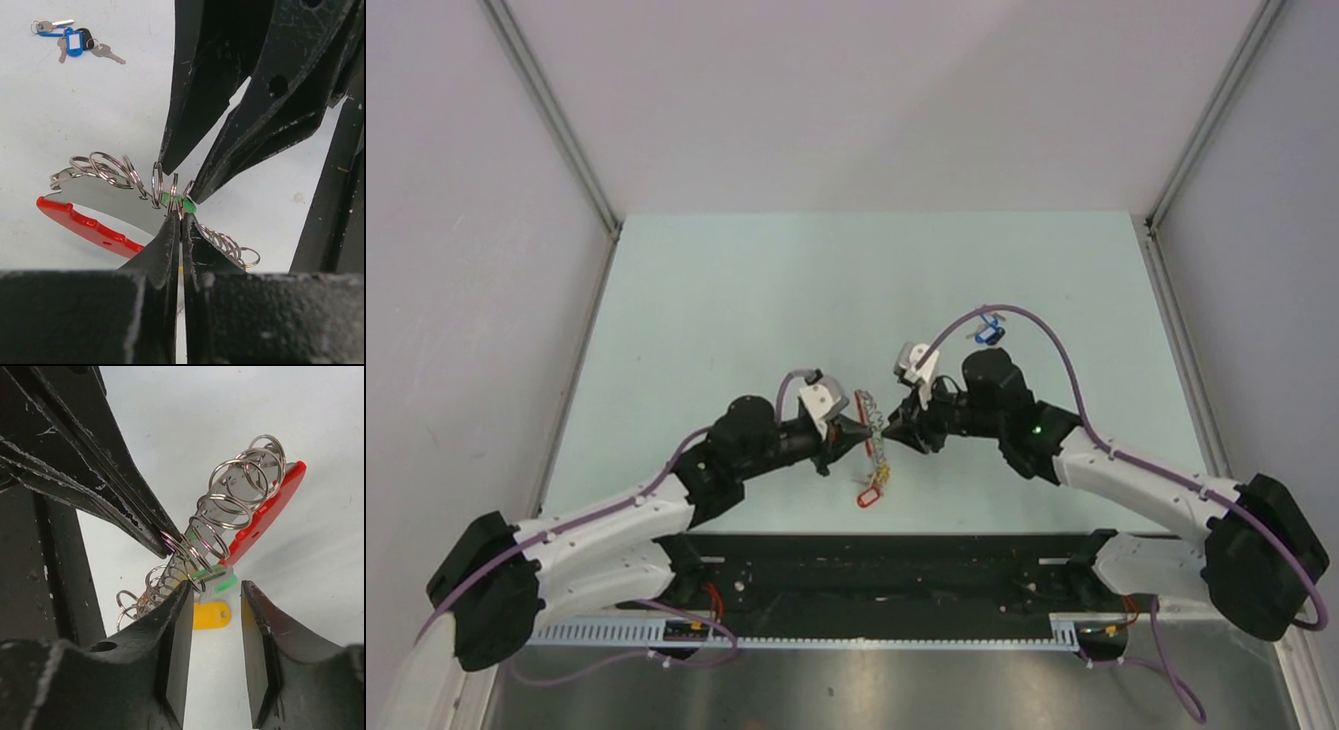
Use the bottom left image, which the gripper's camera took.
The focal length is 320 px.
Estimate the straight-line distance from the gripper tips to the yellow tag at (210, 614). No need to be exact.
14cm.
